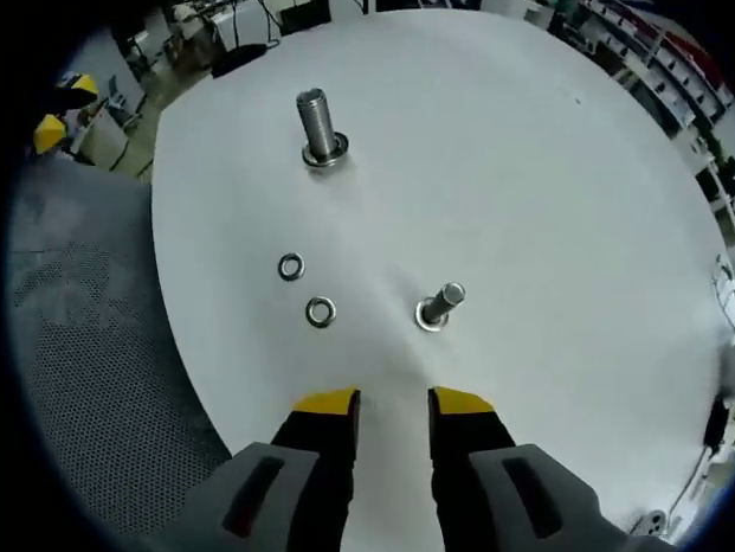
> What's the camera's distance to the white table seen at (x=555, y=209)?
Around 16 centimeters
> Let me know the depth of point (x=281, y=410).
Around 14 centimeters
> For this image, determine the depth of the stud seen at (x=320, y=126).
Around 14 centimeters
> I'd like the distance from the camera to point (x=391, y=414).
Around 13 centimeters
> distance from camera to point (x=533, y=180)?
Around 17 centimeters
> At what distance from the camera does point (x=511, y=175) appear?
Around 17 centimeters
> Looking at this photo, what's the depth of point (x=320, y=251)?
Around 16 centimeters
